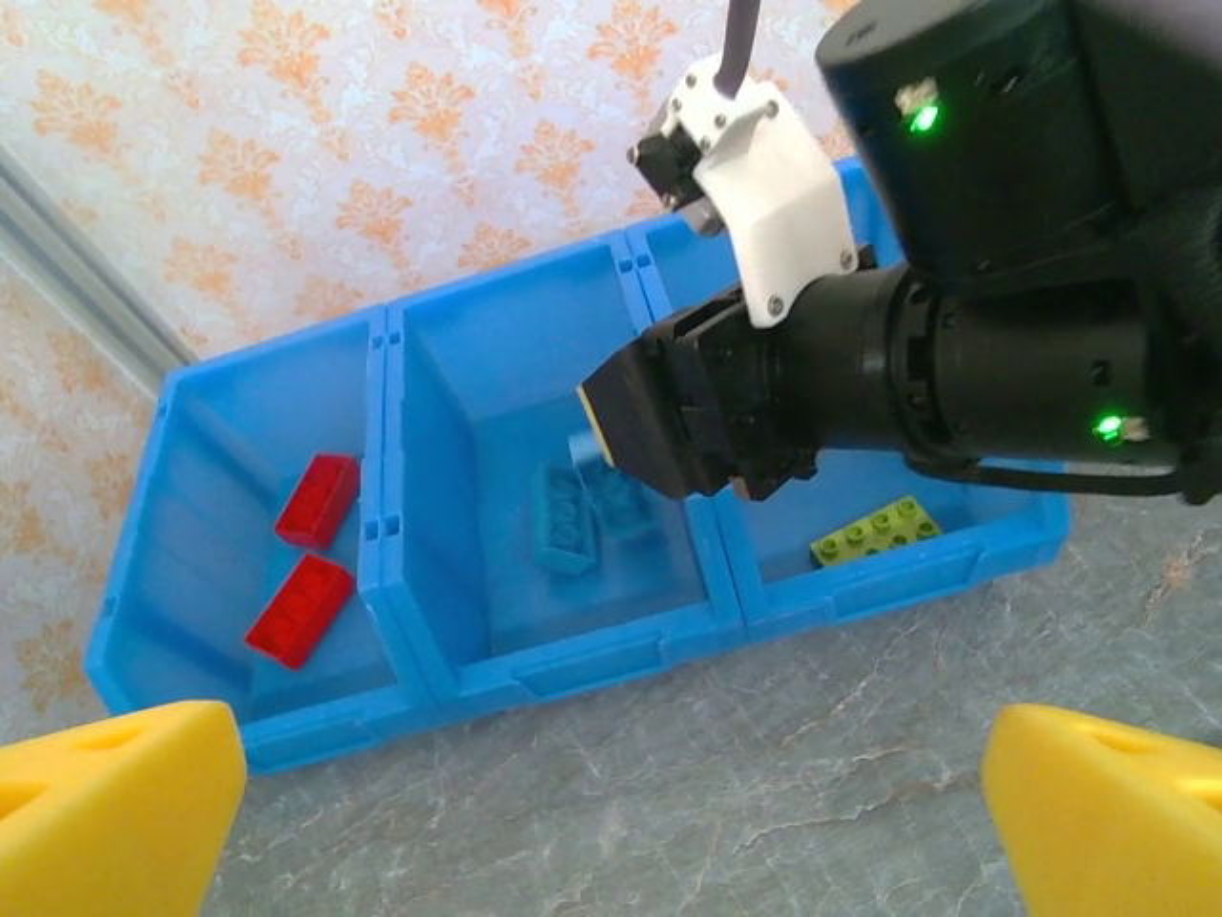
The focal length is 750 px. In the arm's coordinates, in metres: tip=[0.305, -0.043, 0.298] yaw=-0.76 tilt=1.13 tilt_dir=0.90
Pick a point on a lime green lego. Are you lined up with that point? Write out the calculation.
Lime green lego: at (875, 532)
Where the gripper would land if lowered straight down: below the picture
Gap right in the picture ≈ 0.089 m
Gap up in the picture ≈ 0.191 m
Picture right, in the arm's axes = (cos(yaw), sin(yaw)) = (cos(-0.76), sin(-0.76)) = (0.725, -0.689)
Picture up, in the arm's axes = (-sin(yaw), cos(yaw)) = (0.689, 0.725)
Move = gap right * picture right + gap up * picture up = 0.089 * (0.725, -0.689) + 0.191 * (0.689, 0.725) = (0.196, 0.077) m
New position = tip + move = (0.305, -0.043) + (0.196, 0.077) = (0.501, 0.034) m
Length of the move = sqrt(0.196^2 + 0.077^2) = 0.211 m
Lined up (within 0.02 m)? 0.211 >= 0.02, so no
